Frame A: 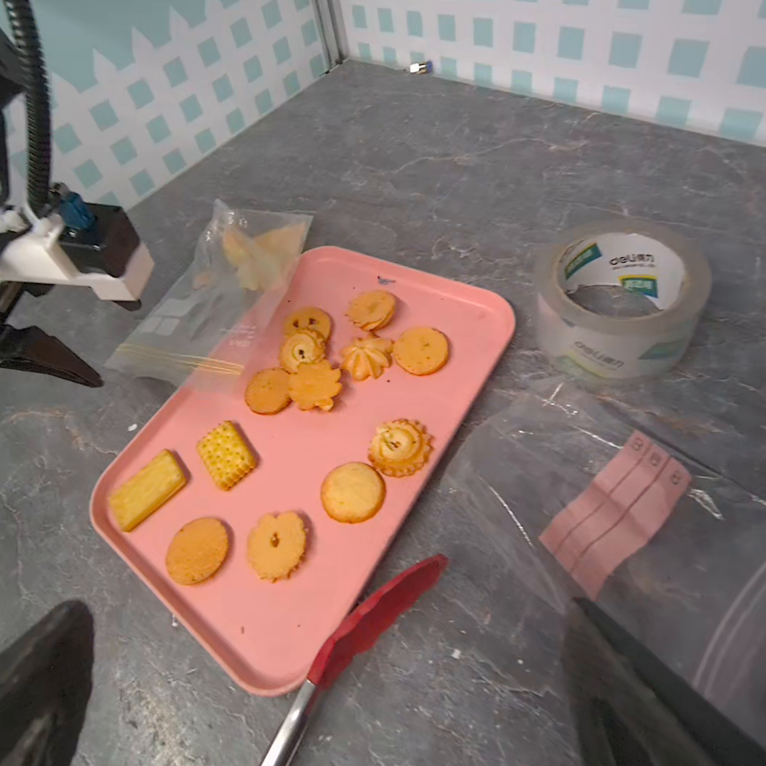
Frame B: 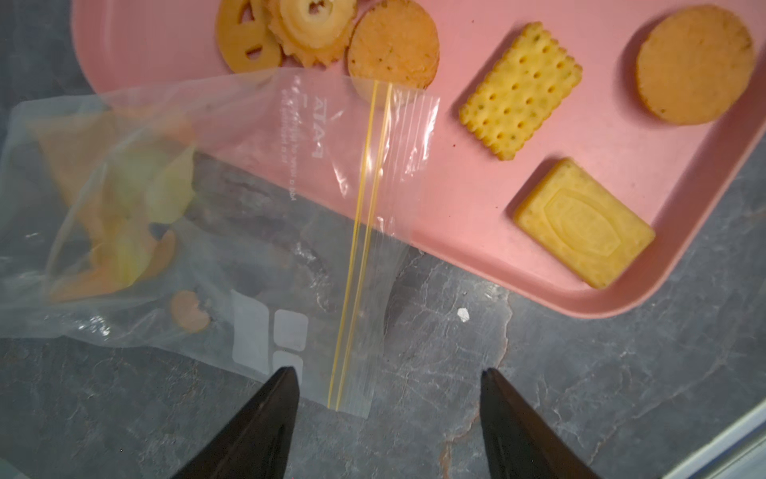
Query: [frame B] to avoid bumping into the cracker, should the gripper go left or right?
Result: left
